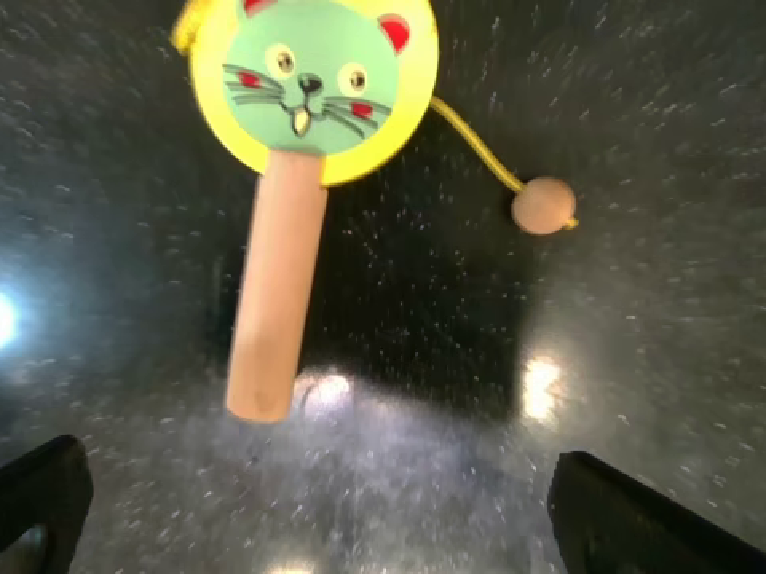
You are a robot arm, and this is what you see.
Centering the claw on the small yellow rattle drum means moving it 3 millimeters left and 64 millimeters up.
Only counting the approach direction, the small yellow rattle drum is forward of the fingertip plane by 36 millimeters.
